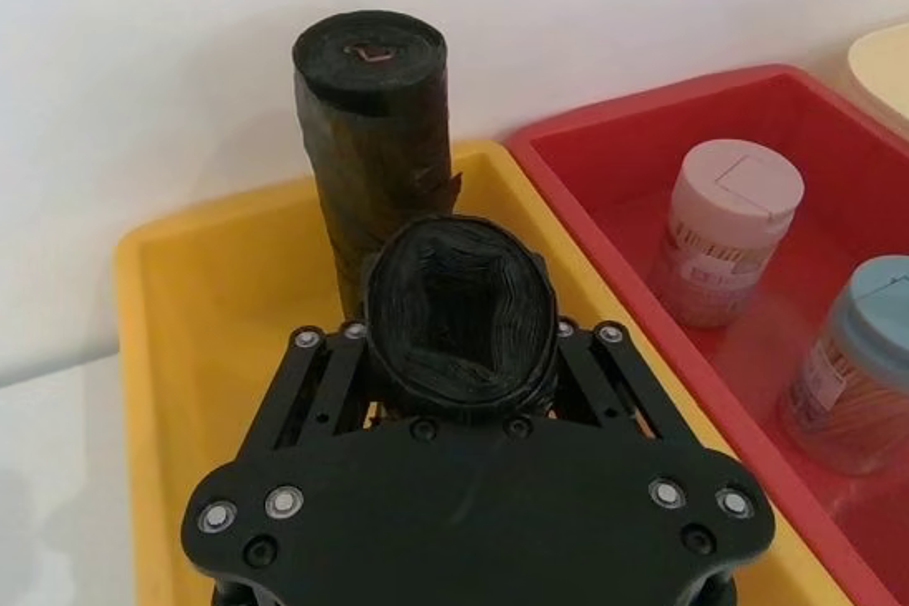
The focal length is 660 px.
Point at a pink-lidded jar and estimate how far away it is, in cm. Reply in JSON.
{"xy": [737, 193], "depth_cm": 27.6}
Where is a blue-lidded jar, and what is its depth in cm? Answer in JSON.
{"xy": [884, 369], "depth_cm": 22.7}
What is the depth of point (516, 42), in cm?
30.2
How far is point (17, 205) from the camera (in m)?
0.26
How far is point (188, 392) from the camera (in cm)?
28.1
